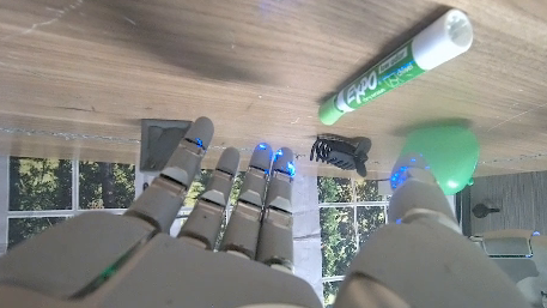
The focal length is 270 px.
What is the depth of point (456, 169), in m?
0.265
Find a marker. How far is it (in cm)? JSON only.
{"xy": [443, 41], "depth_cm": 12.3}
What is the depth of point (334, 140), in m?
0.339
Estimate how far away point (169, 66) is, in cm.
17.7
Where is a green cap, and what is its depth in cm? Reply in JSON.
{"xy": [332, 113], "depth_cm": 21.4}
